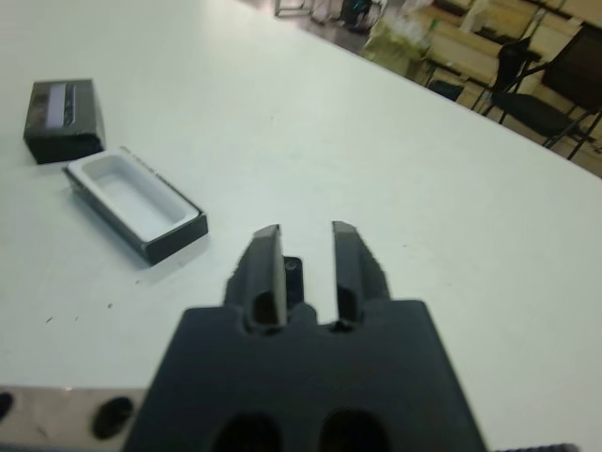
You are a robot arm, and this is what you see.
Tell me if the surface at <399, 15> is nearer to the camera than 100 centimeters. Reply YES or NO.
NO

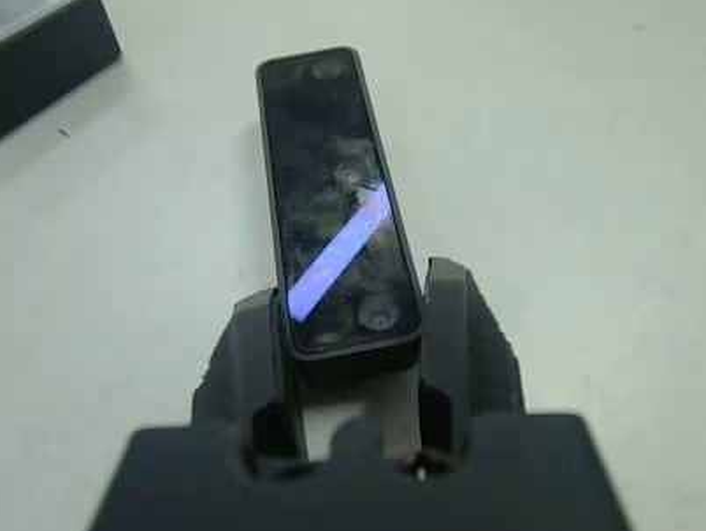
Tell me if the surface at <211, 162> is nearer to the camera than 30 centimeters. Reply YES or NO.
YES

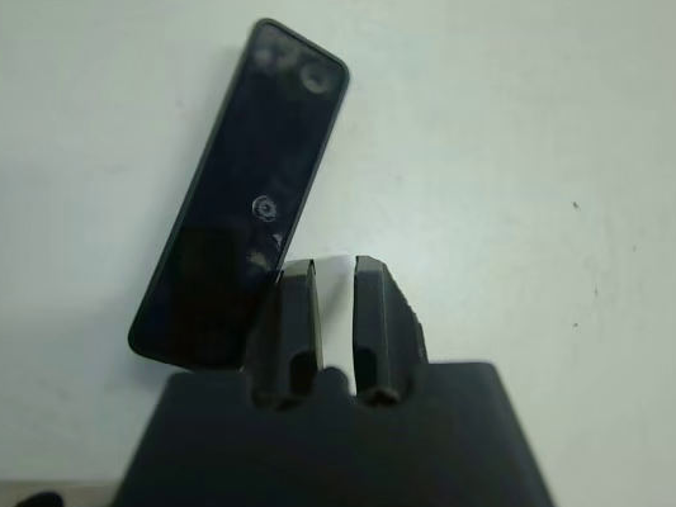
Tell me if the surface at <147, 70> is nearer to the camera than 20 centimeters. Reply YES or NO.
YES

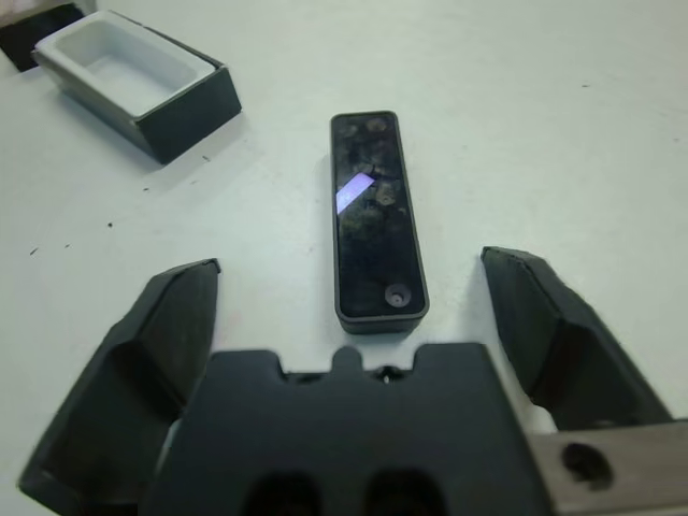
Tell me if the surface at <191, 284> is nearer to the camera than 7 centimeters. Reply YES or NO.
NO

